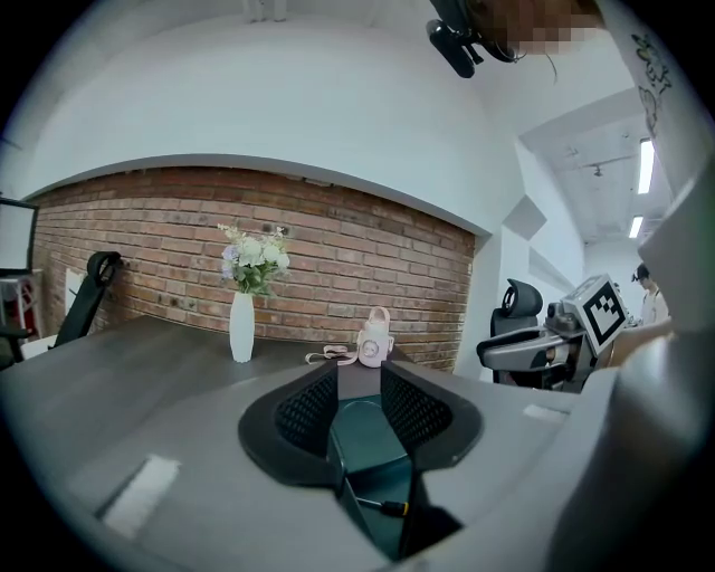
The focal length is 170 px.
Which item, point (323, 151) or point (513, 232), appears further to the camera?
point (513, 232)

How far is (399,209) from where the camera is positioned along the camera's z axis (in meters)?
0.764

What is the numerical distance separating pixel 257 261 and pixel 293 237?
274 millimetres

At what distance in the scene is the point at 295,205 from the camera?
62.7cm

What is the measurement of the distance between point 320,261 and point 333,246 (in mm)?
86

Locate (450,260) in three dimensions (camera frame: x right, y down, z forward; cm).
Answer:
(51.8, -12.1, 88.1)

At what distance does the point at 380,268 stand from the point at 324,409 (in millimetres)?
686

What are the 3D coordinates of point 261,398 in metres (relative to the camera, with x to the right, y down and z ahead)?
(-0.045, 0.054, 0.063)

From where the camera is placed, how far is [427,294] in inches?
33.17

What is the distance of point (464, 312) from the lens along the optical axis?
3.095ft

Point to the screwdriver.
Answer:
(382, 506)

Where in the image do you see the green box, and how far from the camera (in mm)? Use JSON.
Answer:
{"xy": [368, 439], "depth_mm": 199}

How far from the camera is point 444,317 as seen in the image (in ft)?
2.924

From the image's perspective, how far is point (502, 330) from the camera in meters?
0.538

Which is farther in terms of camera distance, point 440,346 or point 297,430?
point 440,346

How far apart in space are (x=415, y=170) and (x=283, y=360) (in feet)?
2.913

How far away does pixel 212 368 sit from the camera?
0.348m

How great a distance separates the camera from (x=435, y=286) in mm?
855

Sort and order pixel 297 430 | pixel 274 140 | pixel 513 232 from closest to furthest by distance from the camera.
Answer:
pixel 297 430
pixel 274 140
pixel 513 232
